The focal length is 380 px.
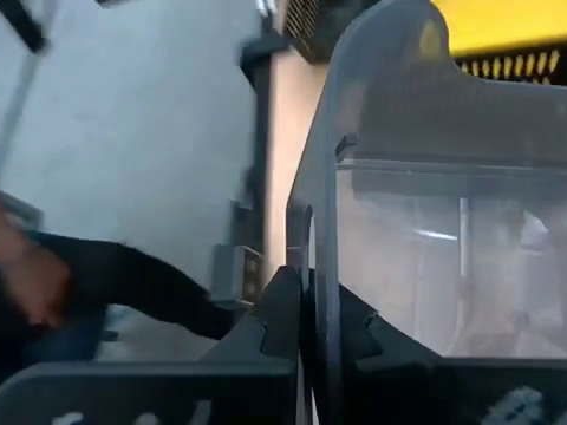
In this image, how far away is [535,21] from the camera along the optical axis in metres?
0.29

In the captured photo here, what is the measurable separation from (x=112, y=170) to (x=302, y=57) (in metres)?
1.29

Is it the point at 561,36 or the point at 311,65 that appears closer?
the point at 561,36

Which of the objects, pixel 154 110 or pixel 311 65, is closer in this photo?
pixel 311 65

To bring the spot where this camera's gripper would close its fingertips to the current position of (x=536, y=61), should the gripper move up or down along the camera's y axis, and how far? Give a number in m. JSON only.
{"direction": "up", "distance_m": 0.129}

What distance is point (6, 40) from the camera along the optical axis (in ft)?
7.18

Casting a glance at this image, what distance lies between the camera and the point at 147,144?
1.47 m

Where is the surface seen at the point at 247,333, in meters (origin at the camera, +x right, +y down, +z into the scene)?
(-0.006, 0.021, 0.067)

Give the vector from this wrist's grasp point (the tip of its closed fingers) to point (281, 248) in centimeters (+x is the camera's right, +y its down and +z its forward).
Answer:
(-0.8, 1.3, 23.2)

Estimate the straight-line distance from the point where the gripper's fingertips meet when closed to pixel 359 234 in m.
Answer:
0.09

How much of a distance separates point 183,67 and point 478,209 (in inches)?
60.83

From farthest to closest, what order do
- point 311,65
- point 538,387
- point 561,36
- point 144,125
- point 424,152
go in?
point 144,125 → point 311,65 → point 561,36 → point 424,152 → point 538,387

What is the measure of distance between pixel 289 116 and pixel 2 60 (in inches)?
97.61

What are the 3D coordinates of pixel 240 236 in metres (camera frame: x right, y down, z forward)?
(-0.037, 0.021, 0.324)

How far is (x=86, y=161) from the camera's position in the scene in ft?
5.14

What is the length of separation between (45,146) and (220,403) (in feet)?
6.57

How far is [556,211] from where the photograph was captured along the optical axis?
21.3 centimetres

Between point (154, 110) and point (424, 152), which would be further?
point (154, 110)

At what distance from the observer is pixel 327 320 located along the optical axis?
0.07 metres

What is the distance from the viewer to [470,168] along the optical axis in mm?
207

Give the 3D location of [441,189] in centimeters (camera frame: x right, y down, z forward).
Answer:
(8.2, -1.2, 20.3)

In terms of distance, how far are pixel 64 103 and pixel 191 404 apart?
82.28 inches

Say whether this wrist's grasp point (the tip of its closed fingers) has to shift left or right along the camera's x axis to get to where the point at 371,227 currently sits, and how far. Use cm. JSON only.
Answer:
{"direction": "right", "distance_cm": 3.8}

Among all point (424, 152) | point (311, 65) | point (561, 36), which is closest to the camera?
point (424, 152)

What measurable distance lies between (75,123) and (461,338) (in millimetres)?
1869

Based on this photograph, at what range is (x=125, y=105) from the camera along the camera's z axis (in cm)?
159.7

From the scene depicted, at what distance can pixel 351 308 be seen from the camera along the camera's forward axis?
0.08 metres
